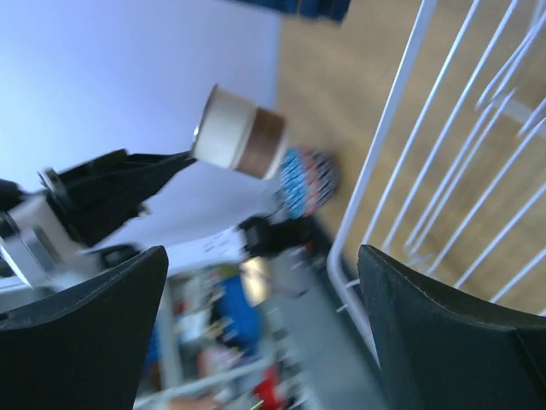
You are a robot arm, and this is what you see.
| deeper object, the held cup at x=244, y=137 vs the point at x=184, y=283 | The point at x=184, y=283 |
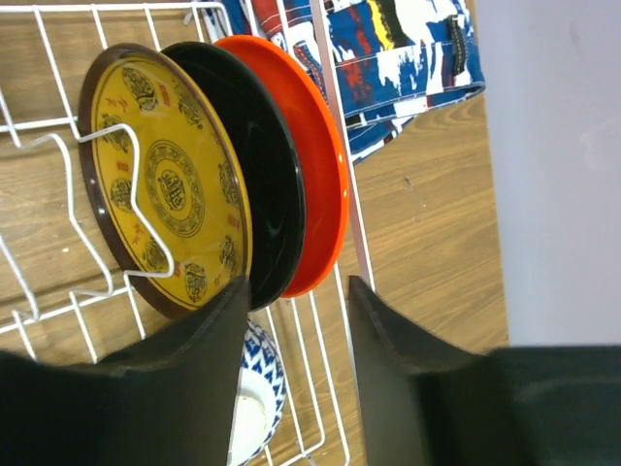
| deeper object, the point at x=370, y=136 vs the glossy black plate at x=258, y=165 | The point at x=370, y=136 |
